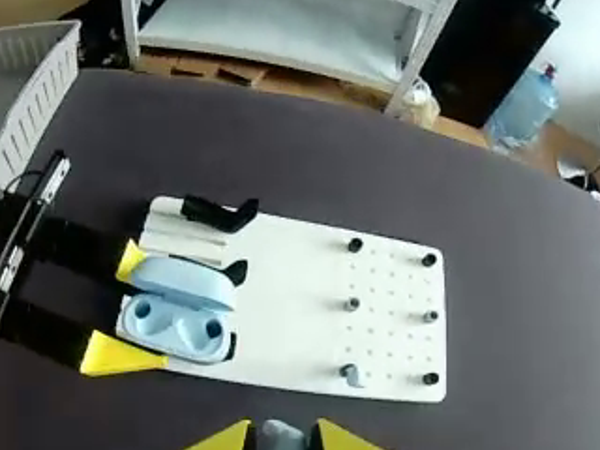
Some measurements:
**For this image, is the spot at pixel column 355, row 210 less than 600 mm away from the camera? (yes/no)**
yes

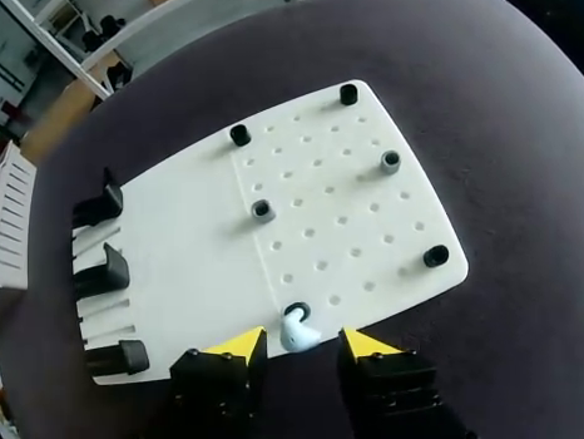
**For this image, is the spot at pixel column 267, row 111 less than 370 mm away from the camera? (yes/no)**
yes

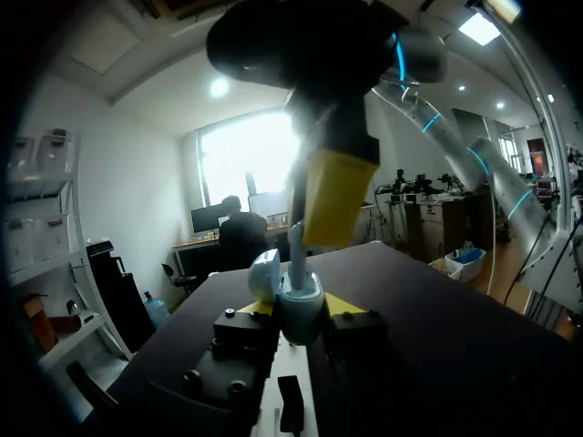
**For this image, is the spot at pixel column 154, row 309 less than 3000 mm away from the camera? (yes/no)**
yes

